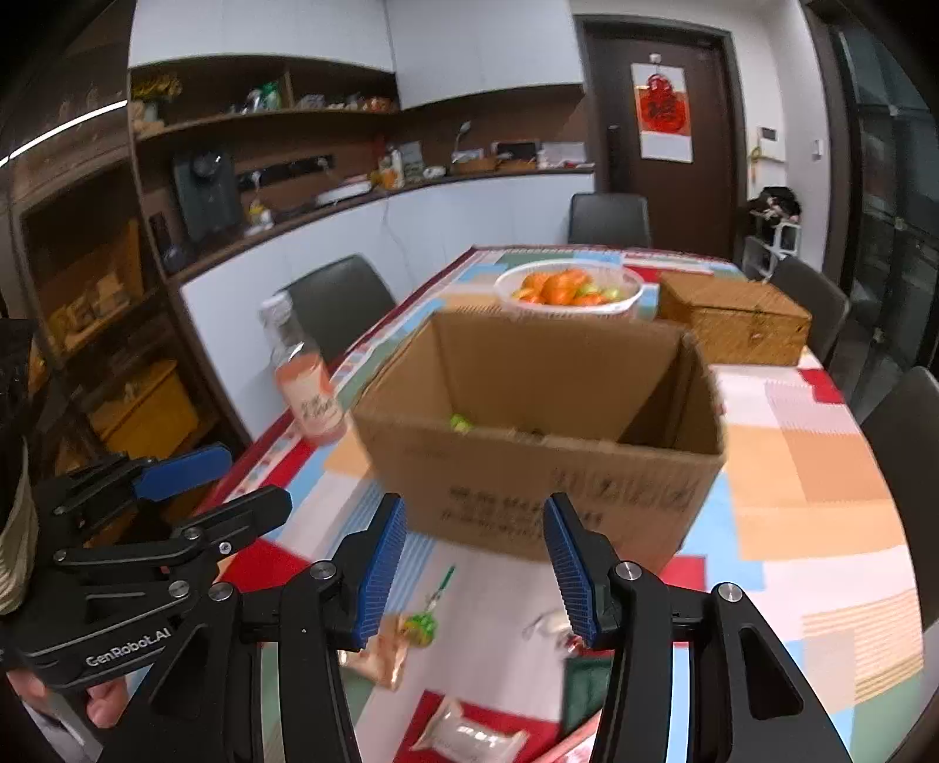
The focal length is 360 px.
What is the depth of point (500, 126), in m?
1.692
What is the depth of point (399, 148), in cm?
193.8
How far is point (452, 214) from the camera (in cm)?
189.0
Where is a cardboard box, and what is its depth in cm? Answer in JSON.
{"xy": [601, 411], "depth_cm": 33.2}
